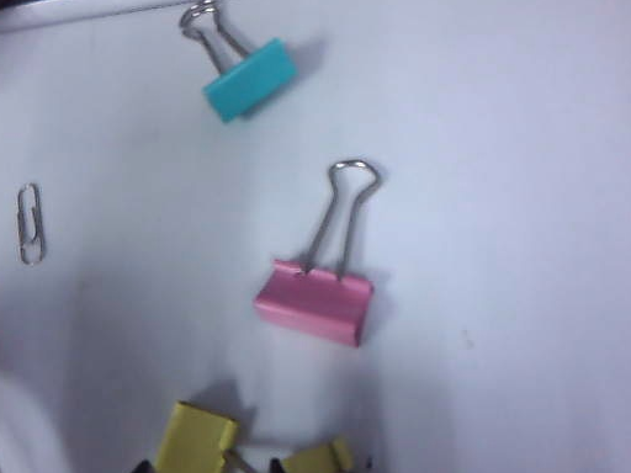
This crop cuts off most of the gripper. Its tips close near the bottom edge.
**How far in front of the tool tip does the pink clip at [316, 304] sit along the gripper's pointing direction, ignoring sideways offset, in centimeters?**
Along the gripper's pointing direction, the pink clip at [316, 304] lies ahead of the fingertips by 4.6 cm.

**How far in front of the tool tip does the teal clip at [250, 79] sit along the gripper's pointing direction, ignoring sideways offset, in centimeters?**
Along the gripper's pointing direction, the teal clip at [250, 79] lies ahead of the fingertips by 9.8 cm.

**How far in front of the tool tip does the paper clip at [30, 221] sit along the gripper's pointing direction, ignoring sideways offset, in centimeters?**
Along the gripper's pointing direction, the paper clip at [30, 221] lies ahead of the fingertips by 9.3 cm.

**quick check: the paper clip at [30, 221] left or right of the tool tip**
Relative to the end effector, the paper clip at [30, 221] falls on the left.

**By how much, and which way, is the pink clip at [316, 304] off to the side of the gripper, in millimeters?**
The TCP must translate sideways to align with the pink clip at [316, 304], by 20 mm to the right.

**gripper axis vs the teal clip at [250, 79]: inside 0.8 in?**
No.

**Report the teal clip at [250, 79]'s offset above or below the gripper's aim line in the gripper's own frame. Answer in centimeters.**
The gripper's vertical error to the teal clip at [250, 79], expressed in its own frame, is 4.0 cm up.

